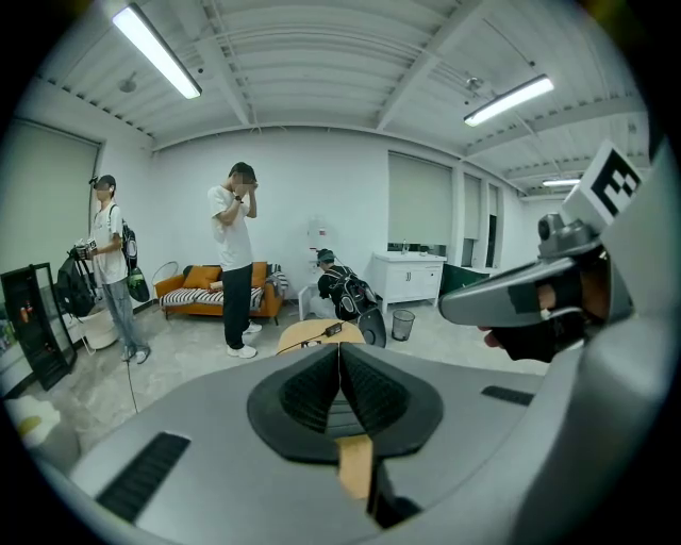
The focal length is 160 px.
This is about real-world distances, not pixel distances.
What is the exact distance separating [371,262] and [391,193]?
1122mm

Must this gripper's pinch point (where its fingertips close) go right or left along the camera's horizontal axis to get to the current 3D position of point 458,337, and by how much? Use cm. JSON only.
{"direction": "right", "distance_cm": 122.7}

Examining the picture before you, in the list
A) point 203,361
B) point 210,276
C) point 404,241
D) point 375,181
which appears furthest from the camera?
point 404,241

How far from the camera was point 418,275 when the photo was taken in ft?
6.632

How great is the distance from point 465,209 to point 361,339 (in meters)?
3.431

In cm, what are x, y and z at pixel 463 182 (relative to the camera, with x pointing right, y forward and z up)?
(234.6, 239.4, 166.2)

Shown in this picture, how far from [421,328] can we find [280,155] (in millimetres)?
2788

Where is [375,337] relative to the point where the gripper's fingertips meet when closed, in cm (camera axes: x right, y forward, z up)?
(29.1, 118.5, -53.1)

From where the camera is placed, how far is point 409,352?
1281 mm

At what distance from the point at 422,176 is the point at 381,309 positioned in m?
2.317

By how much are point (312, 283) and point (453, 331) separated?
1.745 meters

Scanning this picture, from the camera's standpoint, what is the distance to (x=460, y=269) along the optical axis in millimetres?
2003

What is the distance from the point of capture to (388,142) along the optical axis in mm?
2029

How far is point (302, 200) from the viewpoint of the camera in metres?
1.997

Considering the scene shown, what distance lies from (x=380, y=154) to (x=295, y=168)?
1255 millimetres

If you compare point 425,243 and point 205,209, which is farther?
point 425,243

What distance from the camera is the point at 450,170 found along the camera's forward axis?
242.9cm

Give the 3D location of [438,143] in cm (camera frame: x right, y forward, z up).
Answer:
(164.5, 201.1, 211.1)

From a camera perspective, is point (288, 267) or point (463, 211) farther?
point (463, 211)

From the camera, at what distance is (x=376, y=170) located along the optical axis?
2090mm

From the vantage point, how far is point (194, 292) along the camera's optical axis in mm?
1518

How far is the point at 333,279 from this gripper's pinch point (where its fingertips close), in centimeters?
129.9

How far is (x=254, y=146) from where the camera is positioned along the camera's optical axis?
1.712 meters

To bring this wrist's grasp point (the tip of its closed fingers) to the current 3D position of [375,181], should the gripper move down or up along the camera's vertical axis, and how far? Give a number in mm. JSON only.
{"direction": "up", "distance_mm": 1327}

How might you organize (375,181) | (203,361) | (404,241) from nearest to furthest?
(203,361)
(375,181)
(404,241)

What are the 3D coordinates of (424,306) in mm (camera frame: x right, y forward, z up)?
(1236, 2181, -536)

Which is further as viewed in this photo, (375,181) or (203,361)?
(375,181)
